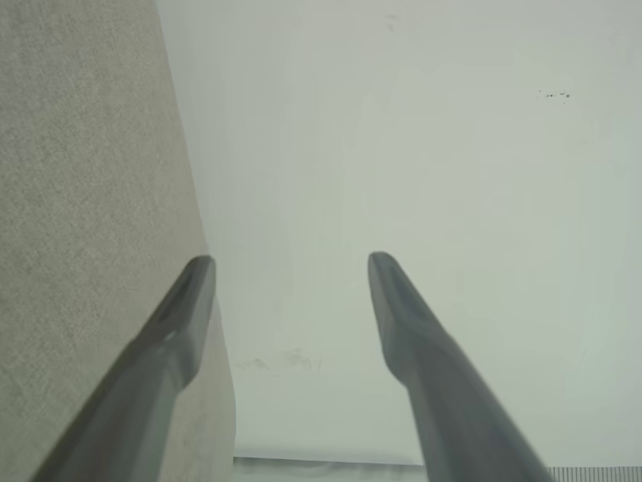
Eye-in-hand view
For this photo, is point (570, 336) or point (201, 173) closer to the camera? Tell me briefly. Comparing point (570, 336) with point (201, 173), the nearer to the camera is point (201, 173).
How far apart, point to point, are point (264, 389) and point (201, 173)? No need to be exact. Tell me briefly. The actual distance between point (264, 389) and point (201, 173) is close to 62 cm.
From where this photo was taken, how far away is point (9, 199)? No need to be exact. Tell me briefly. Seen from the camera, point (9, 199) lies at a depth of 16 cm.
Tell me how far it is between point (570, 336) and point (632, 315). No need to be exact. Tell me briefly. The 3D distance between point (570, 336) and point (632, 315) comes to 13 cm.
